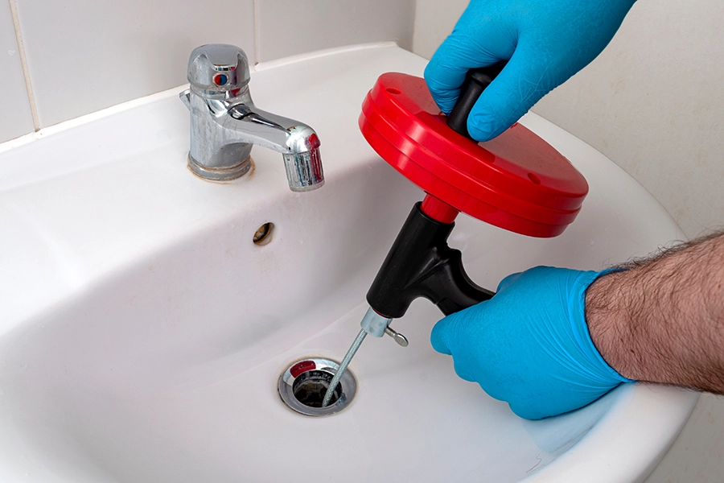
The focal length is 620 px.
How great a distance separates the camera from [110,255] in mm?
451

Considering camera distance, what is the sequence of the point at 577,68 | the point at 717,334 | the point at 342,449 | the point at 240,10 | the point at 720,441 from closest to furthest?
the point at 717,334 < the point at 577,68 < the point at 342,449 < the point at 240,10 < the point at 720,441

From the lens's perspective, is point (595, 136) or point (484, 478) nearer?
point (484, 478)

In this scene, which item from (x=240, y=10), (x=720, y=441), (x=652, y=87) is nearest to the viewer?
(x=240, y=10)

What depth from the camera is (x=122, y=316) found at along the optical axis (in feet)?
1.52

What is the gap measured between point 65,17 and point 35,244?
0.60 feet

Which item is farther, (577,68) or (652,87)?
(652,87)

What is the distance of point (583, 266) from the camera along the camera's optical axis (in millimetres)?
580

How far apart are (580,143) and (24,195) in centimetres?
52

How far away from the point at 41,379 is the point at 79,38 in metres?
0.28

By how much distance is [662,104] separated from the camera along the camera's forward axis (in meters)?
0.75

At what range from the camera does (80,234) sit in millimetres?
462

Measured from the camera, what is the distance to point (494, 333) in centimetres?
47

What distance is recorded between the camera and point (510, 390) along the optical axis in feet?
1.56

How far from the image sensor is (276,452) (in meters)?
0.50

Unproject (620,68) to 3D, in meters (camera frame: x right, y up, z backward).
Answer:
(0.32, 0.21, -0.76)

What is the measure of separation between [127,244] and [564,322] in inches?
12.6

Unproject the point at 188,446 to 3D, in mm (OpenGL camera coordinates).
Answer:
(-133, -157, -475)

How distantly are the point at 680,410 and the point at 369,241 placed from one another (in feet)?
1.12

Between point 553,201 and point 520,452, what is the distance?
7.5 inches

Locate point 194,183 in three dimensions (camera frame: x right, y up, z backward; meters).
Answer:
(-0.14, 0.05, -0.53)

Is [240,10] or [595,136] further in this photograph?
[595,136]

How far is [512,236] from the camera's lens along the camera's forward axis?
2.07 ft
